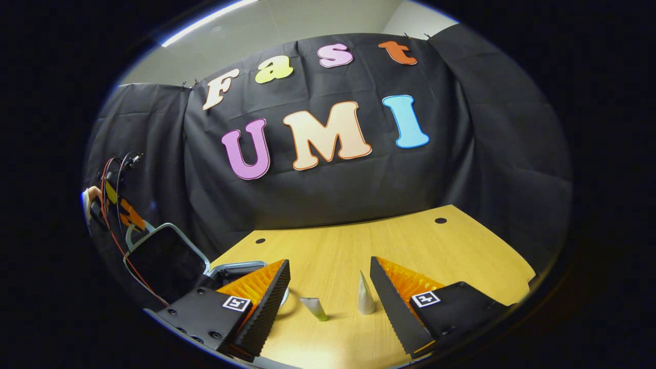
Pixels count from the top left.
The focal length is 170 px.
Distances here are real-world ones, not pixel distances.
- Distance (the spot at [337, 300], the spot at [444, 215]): 0.598 meters
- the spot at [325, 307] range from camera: 0.300 meters
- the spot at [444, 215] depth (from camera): 0.603 meters
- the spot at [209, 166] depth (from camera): 0.744 meters
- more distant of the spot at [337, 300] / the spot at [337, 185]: the spot at [337, 185]
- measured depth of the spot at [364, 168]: 0.697 meters
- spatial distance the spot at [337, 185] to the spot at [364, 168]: 0.147 meters
